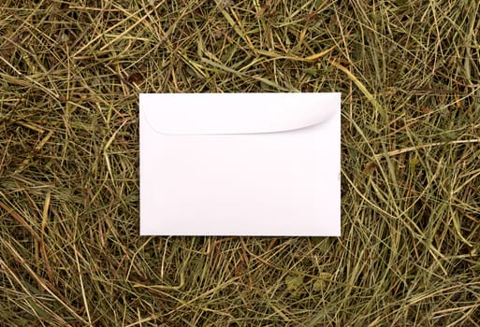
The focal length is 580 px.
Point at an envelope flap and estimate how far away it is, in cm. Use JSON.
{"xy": [236, 111], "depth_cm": 46.4}
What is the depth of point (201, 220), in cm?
46.9
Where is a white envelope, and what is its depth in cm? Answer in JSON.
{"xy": [240, 163], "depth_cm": 46.6}
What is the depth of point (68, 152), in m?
0.474
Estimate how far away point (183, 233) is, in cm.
47.0
